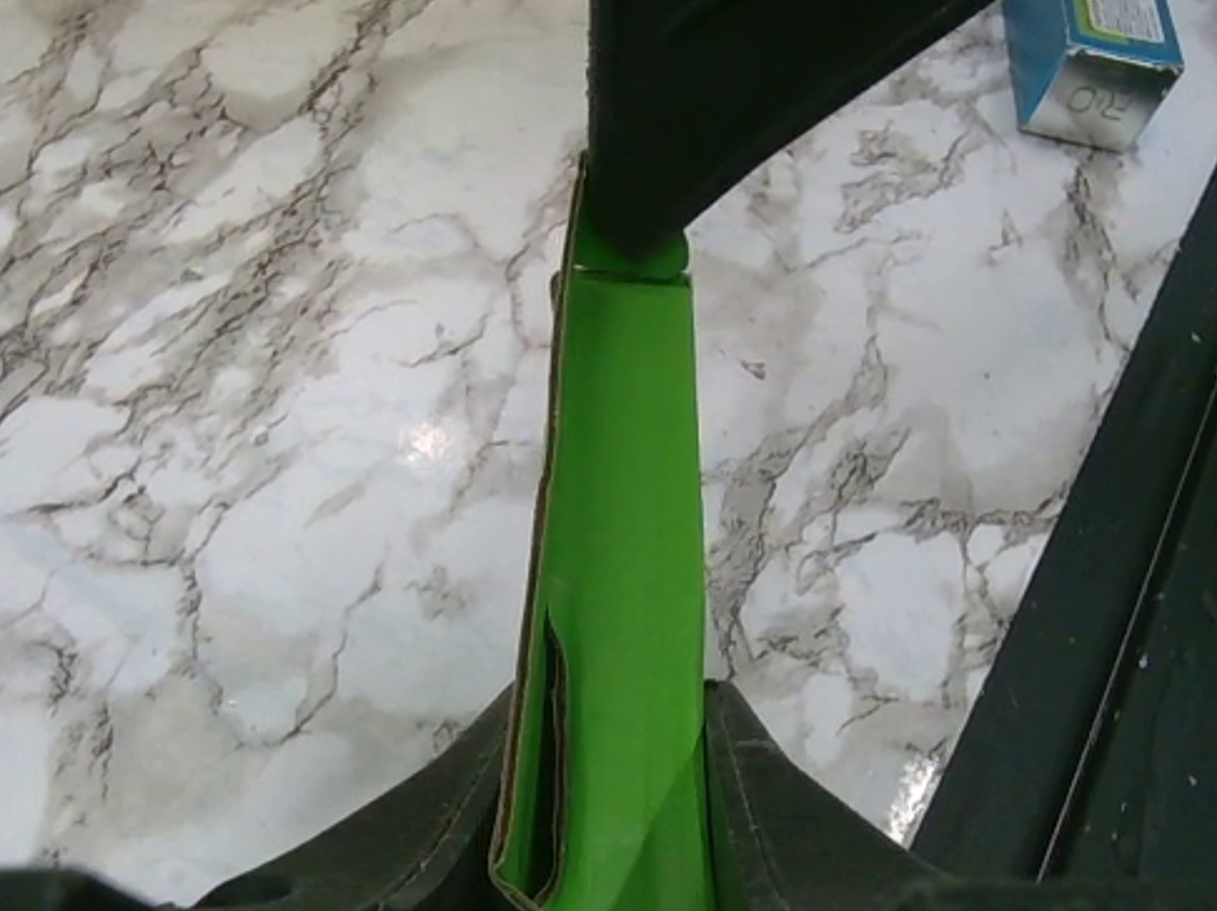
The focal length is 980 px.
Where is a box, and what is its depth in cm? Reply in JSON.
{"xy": [1095, 51], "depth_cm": 38.0}
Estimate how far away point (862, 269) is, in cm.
35.5
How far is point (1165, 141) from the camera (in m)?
0.42
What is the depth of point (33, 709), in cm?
23.7
